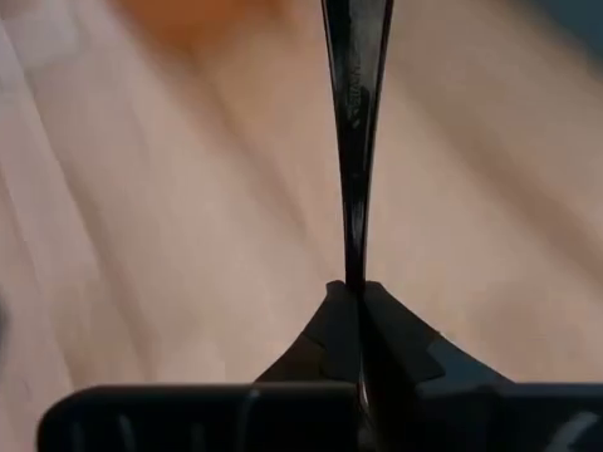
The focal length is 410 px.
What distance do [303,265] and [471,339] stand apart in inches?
4.37

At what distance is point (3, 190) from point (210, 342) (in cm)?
22.4

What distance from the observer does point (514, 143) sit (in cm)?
26.5

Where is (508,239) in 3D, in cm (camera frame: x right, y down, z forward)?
(12.8, 0.8, 24.4)

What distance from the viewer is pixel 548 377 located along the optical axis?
0.214 m

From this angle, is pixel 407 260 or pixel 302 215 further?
pixel 302 215

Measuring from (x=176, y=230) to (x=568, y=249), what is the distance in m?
0.257

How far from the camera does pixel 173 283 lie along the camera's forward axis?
0.280 metres

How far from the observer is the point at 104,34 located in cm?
38.0

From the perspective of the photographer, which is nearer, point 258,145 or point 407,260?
point 407,260

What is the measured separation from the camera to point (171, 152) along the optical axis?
1.045 feet

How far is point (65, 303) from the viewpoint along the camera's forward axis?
0.954 ft

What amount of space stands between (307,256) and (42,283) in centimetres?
19.5

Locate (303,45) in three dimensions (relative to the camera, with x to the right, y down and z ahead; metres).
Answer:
(0.002, -0.147, 0.331)

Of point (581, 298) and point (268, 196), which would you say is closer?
point (581, 298)

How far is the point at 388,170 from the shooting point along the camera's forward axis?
276mm

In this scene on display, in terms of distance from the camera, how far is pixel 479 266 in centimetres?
24.2
